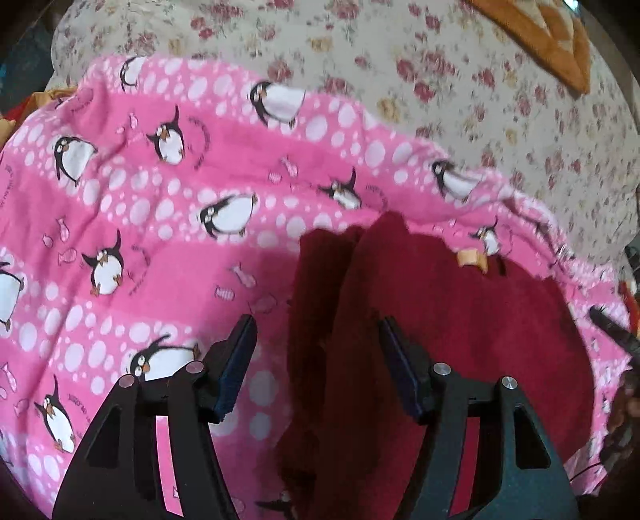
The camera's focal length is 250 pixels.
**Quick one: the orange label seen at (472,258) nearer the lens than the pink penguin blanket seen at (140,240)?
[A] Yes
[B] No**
[B] No

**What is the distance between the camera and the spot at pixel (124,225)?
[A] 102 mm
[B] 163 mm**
[B] 163 mm

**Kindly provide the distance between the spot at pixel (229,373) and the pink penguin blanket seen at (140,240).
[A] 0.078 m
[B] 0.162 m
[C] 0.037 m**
[B] 0.162 m

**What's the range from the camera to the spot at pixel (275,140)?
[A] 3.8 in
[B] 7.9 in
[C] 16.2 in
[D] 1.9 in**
[B] 7.9 in

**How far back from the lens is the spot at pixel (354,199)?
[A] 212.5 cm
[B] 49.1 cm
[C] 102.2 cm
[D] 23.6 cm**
[D] 23.6 cm

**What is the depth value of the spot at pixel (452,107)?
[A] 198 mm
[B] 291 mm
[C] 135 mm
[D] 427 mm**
[A] 198 mm

